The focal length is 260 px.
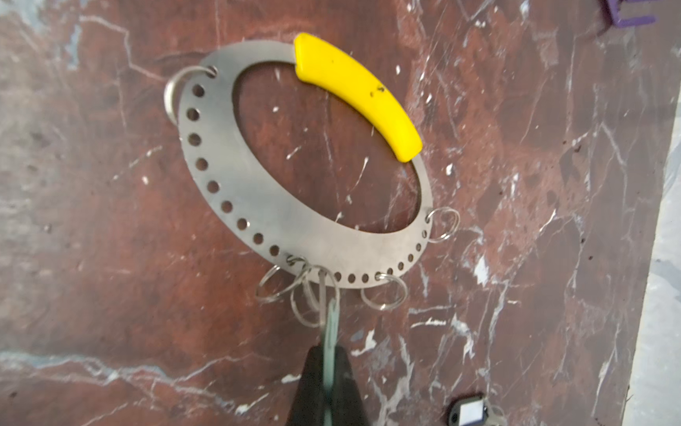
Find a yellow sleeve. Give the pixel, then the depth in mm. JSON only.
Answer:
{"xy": [358, 92], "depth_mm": 122}

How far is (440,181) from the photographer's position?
0.545 feet

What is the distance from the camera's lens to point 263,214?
0.368 ft

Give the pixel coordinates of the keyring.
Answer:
(344, 251)

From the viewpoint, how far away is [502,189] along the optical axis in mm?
199

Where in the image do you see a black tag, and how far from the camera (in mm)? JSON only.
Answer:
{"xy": [468, 414], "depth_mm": 204}

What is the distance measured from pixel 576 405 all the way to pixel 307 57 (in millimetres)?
432

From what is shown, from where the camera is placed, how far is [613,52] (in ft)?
0.86

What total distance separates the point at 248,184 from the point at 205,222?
0.072 ft

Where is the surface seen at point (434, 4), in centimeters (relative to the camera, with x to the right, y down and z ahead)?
(5.2, -10.8, 14.8)

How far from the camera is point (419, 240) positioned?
16.1 centimetres

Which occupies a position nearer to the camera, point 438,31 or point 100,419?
point 100,419

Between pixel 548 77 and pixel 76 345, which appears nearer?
pixel 76 345

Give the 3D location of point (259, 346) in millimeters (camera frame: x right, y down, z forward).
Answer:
(-37, 57, 119)

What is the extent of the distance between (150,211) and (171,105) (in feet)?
0.12

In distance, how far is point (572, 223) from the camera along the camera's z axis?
262 millimetres

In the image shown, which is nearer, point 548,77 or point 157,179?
point 157,179

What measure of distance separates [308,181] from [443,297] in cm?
12.0

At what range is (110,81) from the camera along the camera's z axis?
82mm

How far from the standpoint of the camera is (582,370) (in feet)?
1.03
